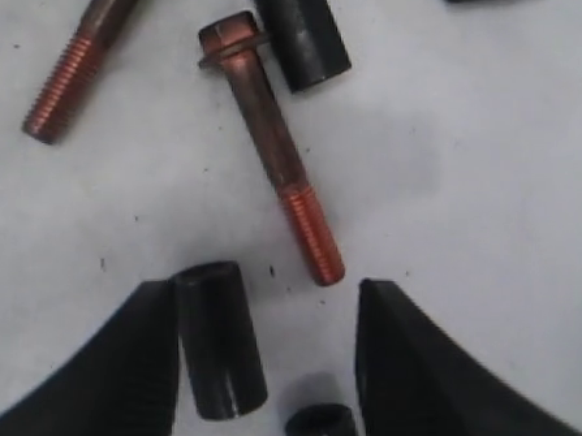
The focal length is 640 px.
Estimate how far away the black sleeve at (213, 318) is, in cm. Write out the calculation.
Real size ≈ 3.5 cm
Endpoints: (201, 264), (235, 416)
Size in pixels = √((235 - 201)² + (416 - 264)²) = 156 px
Distance = focal length × real size / size in pixels = 640 × 3.5 / 156 = 14.4 cm
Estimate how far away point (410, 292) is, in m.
0.179
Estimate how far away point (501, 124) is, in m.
0.190
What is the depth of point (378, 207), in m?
0.177
